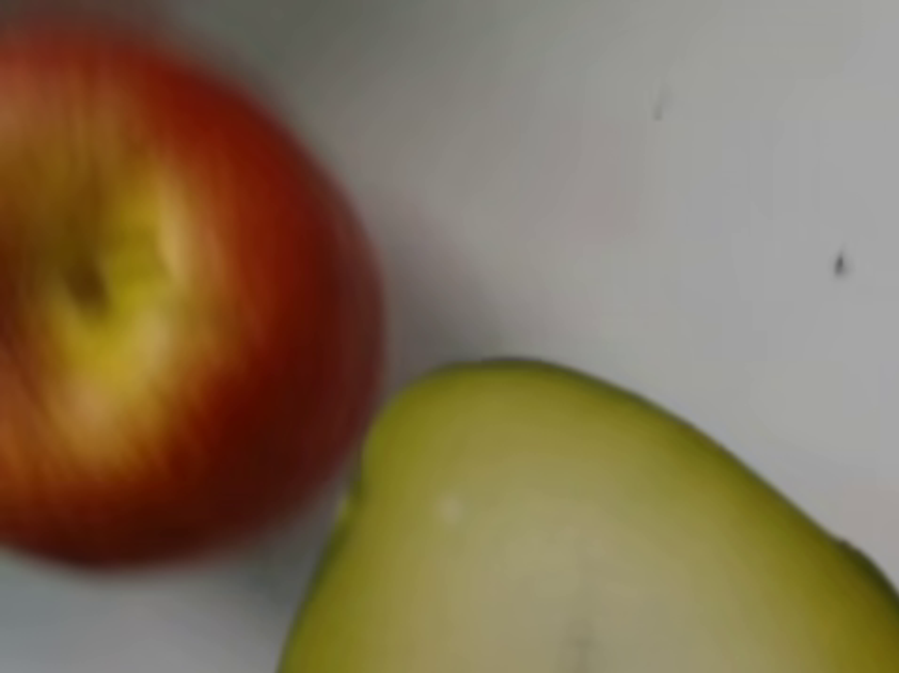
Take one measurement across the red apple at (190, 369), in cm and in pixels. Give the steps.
Real size ≈ 7.5 cm
Endpoints: (190, 59), (190, 553)
Size in the image = 553 − 59 = 494 px
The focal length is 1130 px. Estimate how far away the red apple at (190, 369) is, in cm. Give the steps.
Depth = focal length × real size / size in the image = 1130 × 7.5 / 494 = 17.2 cm
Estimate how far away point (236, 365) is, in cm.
16.4
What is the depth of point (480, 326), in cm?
23.4
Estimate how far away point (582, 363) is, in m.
0.24
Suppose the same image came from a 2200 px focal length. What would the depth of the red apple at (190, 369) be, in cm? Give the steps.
Depth = focal length × real size / size in the image = 2200 × 7.5 / 494 = 33.4 cm
